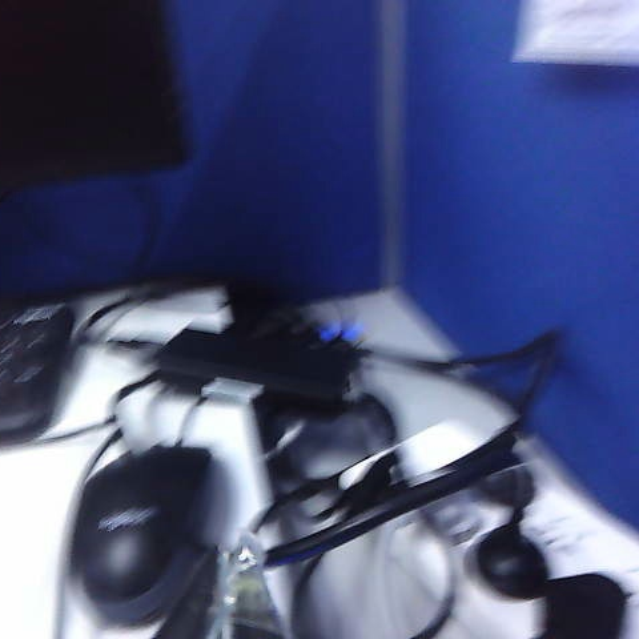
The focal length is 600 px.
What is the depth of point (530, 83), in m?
0.367
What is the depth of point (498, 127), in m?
0.412
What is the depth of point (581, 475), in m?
0.375
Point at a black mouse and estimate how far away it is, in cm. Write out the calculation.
Location: (137, 545)
Opposite edges: (75, 530), (209, 539)
Size in the image = √((209 - 75)² + (539 - 530)²) = 134 px
Physical size ≈ 5.8 cm
Depth = focal length × physical size / size in the image = 600 × 5.8 / 134 = 26.0 cm
